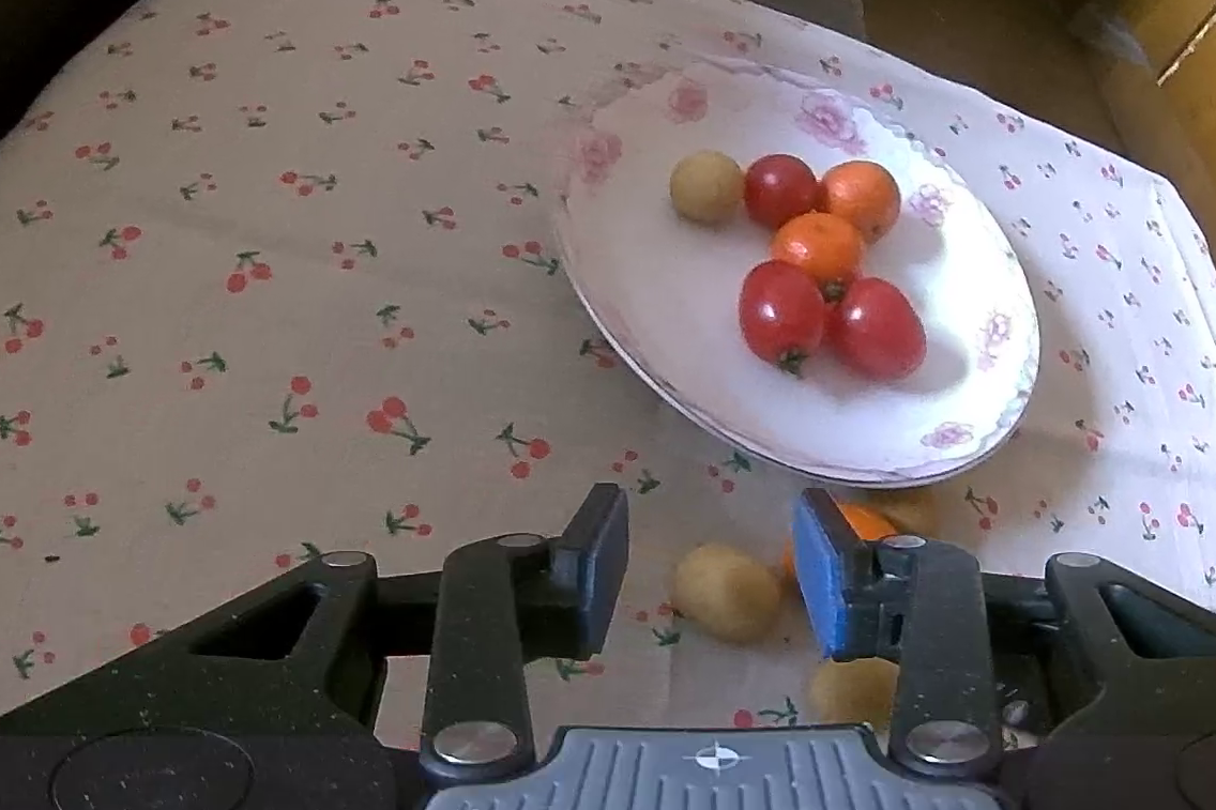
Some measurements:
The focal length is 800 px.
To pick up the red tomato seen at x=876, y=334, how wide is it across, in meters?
0.035 m
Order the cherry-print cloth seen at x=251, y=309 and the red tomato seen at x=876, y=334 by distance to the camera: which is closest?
the cherry-print cloth
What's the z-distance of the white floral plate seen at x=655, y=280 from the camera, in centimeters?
26.8 cm
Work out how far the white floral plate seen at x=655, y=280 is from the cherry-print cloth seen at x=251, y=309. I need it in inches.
5.2 in
